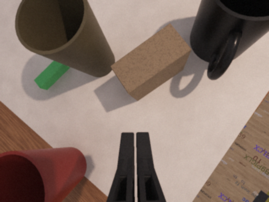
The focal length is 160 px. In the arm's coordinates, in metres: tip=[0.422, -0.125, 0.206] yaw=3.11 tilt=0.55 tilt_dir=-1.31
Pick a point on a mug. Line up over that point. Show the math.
Mug: at (223, 24)
Spot straight below the gripper: (150, 131)
Error right in the picture ≈ 0.072 m
Error up in the picture ≈ 0.095 m
Picture right, in the arm's axes = (cos(yaw), sin(yaw)) = (cos(3.11), sin(3.11)) = (-1.000, 0.032)
Picture up, in the arm's axes = (-sin(yaw), cos(yaw)) = (-0.032, -1.000)
Move = error right × picture right + error up × picture up = 0.072 × (-1.000, 0.032) + 0.095 × (-0.032, -1.000) = (-0.075, -0.093) m
New position = tip + move = (0.422, -0.125) + (-0.075, -0.093) = (0.347, -0.218) m
Distance to move = √((-0.075)² + (-0.093)²) = 0.119 m
Already lined up (within 0.02 m)? 0.119 ≥ 0.02, so no
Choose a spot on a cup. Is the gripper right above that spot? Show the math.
Cup: at (52, 170)
Spot straight below the gripper: (150, 131)
Error right in the picture ≈ -0.088 m
Error up in the picture ≈ -0.031 m
Picture right, in the arm's axes = (cos(yaw), sin(yaw)) = (cos(3.11), sin(3.11)) = (-1.000, 0.032)
Picture up, in the arm's axes = (-sin(yaw), cos(yaw)) = (-0.032, -1.000)
Move = error right × picture right + error up × picture up = -0.088 × (-1.000, 0.032) + (-0.031) × (-0.032, -1.000) = (0.089, 0.028) m
New position = tip + move = (0.422, -0.125) + (0.089, 0.028) = (0.511, -0.097) m
Distance to move = √(0.089² + 0.028²) = 0.093 m
Lined up (within 0.02 m)? 0.093 ≥ 0.02, so no
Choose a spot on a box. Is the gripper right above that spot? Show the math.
Box: at (152, 62)
Spot straight below the gripper: (150, 131)
Error right in the picture ≈ 0.009 m
Error up in the picture ≈ 0.071 m
Picture right, in the arm's axes = (cos(yaw), sin(yaw)) = (cos(3.11), sin(3.11)) = (-1.000, 0.032)
Picture up, in the arm's axes = (-sin(yaw), cos(yaw)) = (-0.032, -1.000)
Move = error right × picture right + error up × picture up = 0.009 × (-1.000, 0.032) + 0.071 × (-0.032, -1.000) = (-0.011, -0.071) m
New position = tip + move = (0.422, -0.125) + (-0.011, -0.071) = (0.411, -0.196) m
Distance to move = √((-0.011)² + (-0.071)²) = 0.072 m
Lined up (within 0.02 m)? 0.072 ≥ 0.02, so no
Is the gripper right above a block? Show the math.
Block: at (51, 75)
Spot straight below the gripper: (150, 131)
Error right in the picture ≈ -0.144 m
Error up in the picture ≈ 0.084 m
Picture right, in the arm's axes = (cos(yaw), sin(yaw)) = (cos(3.11), sin(3.11)) = (-1.000, 0.032)
Picture up, in the arm's axes = (-sin(yaw), cos(yaw)) = (-0.032, -1.000)
Move = error right × picture right + error up × picture up = -0.144 × (-1.000, 0.032) + 0.084 × (-0.032, -1.000) = (0.141, -0.089) m
New position = tip + move = (0.422, -0.125) + (0.141, -0.089) = (0.563, -0.214) m
Distance to move = √(0.141² + (-0.089)²) = 0.167 m
Lined up (within 0.02 m)? 0.167 ≥ 0.02, so no
